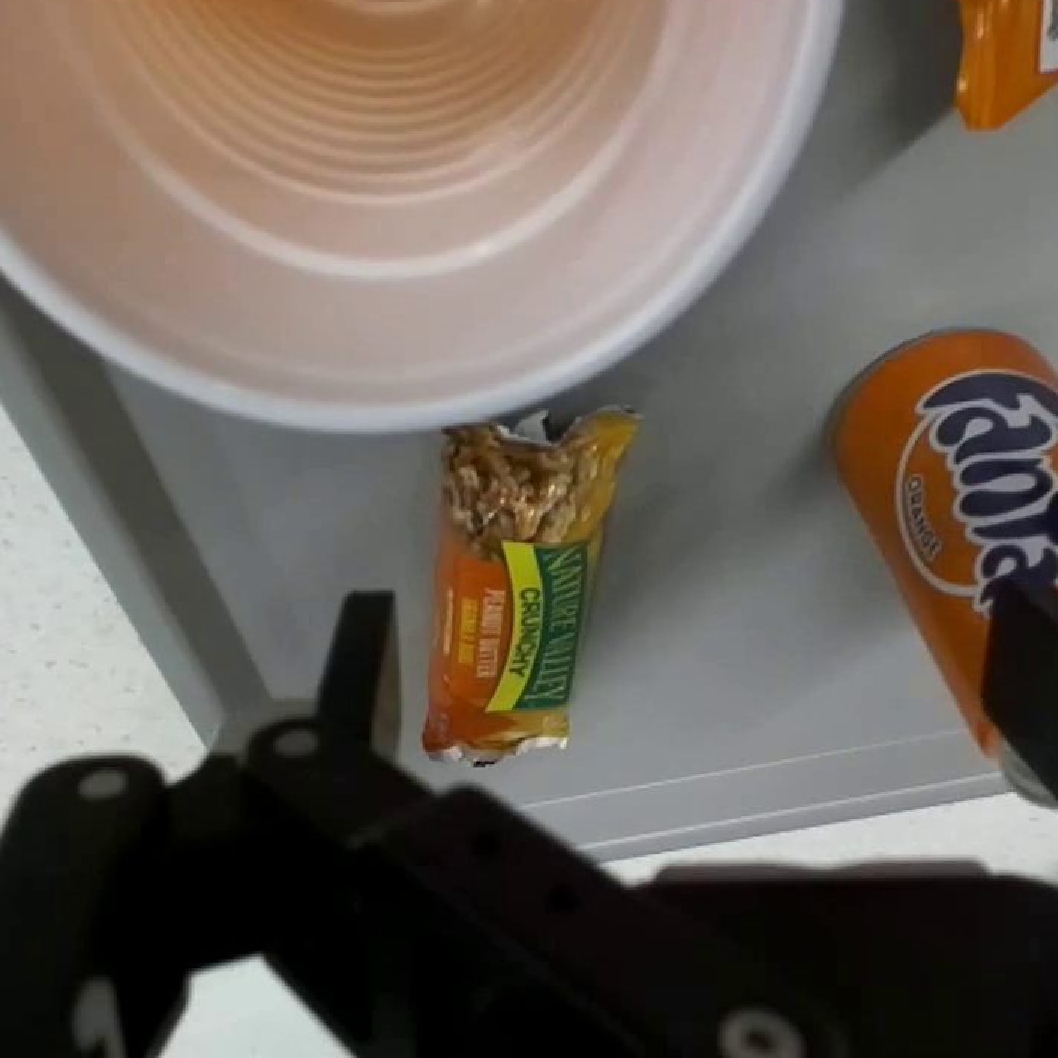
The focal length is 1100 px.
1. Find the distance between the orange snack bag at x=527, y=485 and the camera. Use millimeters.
Around 265 millimeters
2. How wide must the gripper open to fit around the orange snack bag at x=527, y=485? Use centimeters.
Around 4.0 centimeters
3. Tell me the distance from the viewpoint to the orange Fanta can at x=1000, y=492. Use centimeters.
Around 22.7 centimeters
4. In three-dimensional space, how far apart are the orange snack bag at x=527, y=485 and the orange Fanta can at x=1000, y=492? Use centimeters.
Around 10.4 centimeters
